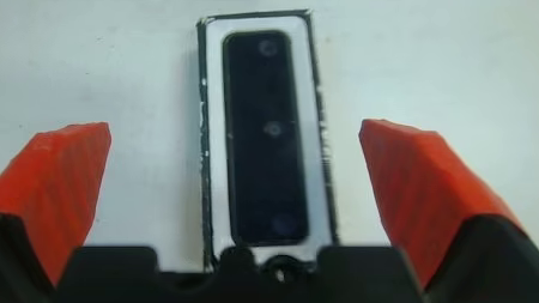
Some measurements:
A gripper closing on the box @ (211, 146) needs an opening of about 4.6 centimeters.
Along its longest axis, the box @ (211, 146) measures 9.7 centimeters.
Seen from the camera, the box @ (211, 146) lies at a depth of 13.6 centimeters.
